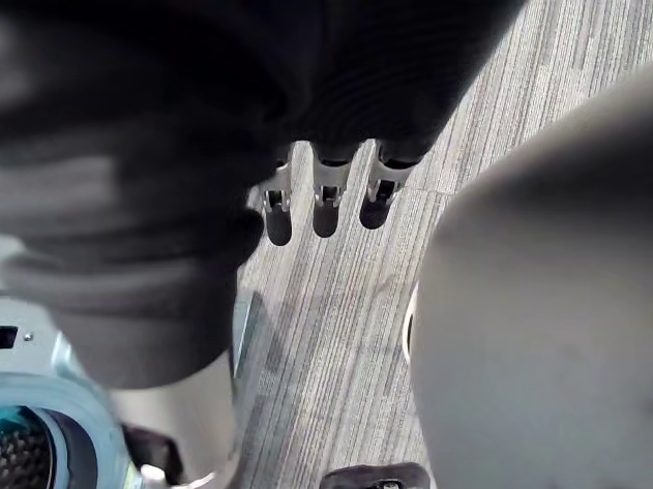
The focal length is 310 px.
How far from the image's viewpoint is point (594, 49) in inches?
22.51

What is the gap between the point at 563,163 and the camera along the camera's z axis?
0.146 meters

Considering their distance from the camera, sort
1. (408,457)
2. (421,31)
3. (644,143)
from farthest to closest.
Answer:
1. (408,457)
2. (644,143)
3. (421,31)

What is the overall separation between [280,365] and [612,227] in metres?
0.561

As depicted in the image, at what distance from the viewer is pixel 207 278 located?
60 millimetres

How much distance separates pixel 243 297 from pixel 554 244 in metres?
0.531

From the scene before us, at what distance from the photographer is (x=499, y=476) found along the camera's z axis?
0.120 metres

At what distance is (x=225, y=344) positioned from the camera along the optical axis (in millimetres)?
71

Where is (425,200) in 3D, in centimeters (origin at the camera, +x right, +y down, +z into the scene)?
(18.2, -8.0, 58.4)

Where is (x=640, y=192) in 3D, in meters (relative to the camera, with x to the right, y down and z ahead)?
(0.113, -0.019, 0.116)

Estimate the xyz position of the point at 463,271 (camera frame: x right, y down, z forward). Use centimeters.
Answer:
(4.7, 0.9, 10.8)

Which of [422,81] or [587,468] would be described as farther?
[587,468]

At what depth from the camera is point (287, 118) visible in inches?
2.64

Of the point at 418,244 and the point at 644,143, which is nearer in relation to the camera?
the point at 644,143

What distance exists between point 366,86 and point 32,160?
0.201ft

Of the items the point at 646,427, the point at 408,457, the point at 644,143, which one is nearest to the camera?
the point at 646,427

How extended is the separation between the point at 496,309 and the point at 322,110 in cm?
7.8

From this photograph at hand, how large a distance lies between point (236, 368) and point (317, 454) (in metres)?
0.213

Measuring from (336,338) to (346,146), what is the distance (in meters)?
0.511

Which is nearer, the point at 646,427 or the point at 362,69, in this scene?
the point at 362,69

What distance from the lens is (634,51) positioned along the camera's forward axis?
0.558 meters

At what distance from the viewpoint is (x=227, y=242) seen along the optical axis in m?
0.061

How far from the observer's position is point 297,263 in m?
0.613
